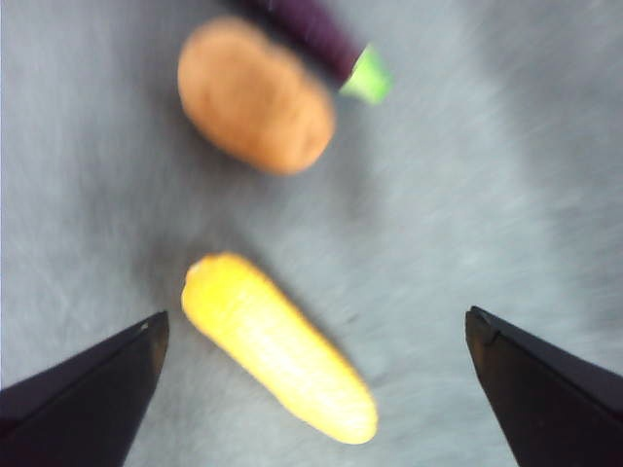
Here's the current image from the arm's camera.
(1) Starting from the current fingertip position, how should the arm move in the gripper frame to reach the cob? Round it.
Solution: left 0.02 m, then down 0.07 m, then forward 0.08 m
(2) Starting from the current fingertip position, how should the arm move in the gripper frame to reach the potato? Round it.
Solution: left 0.03 m, then up 0.06 m, then forward 0.14 m
